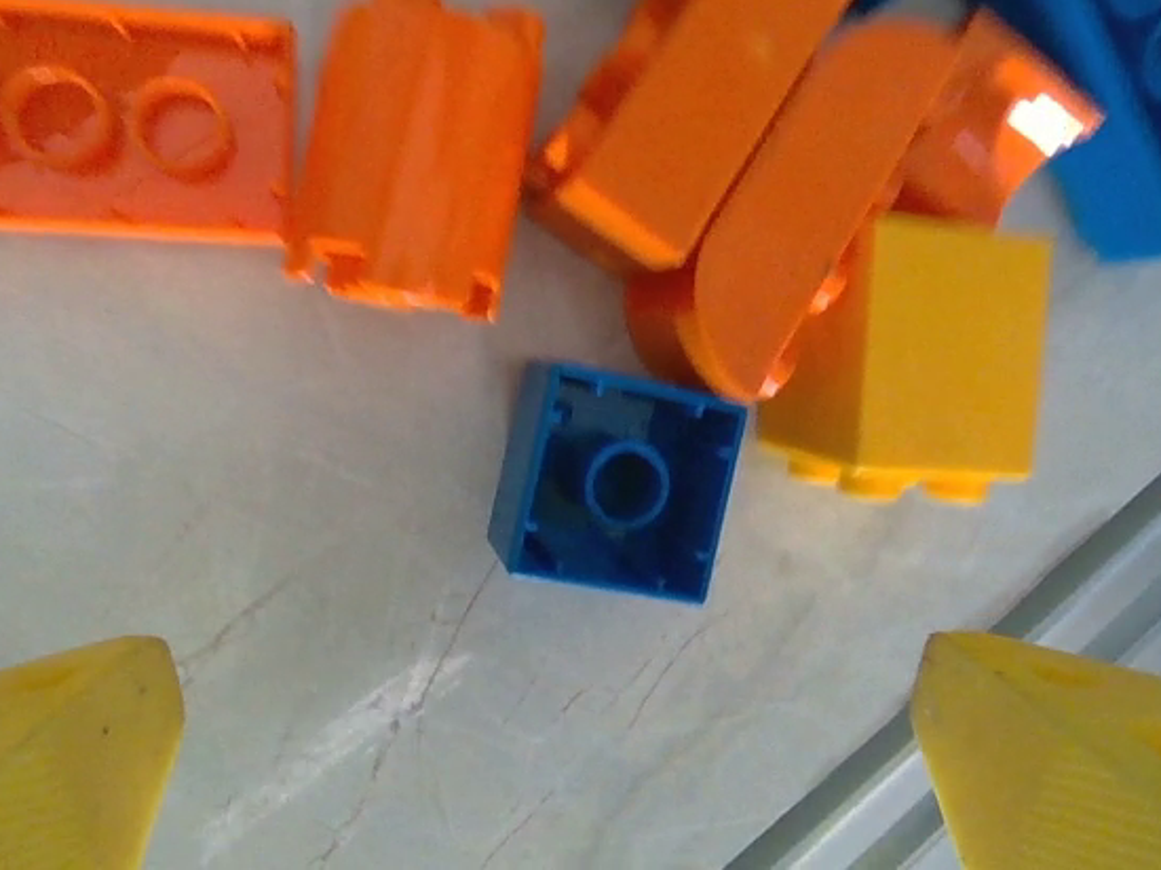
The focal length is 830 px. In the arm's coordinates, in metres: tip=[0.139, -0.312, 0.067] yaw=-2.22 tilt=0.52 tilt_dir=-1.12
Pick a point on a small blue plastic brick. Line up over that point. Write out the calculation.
Small blue plastic brick: at (619, 507)
Going straight down, the gripper lands at: (471, 573)
Gap right in the picture ~ 0.020 m
Gap up in the picture ~ 0.013 m
Picture right, in the arm's axes = (cos(yaw), sin(yaw)) = (cos(-2.22), sin(-2.22)) = (-0.605, -0.797)
Picture up, in the arm's axes = (-sin(yaw), cos(yaw)) = (0.797, -0.605)
Move = gap right * picture right + gap up * picture up = 0.020 * (-0.605, -0.797) + 0.013 * (0.797, -0.605) = (-0.002, -0.024) m
Goal = tip + move = (0.139, -0.312) + (-0.002, -0.024) = (0.137, -0.336) m
Length of the move = sqrt((-0.002)**2 + (-0.024)**2) = 0.024 m
Lined up before the move (within 0.02 m)? 0.024 >= 0.02, so no
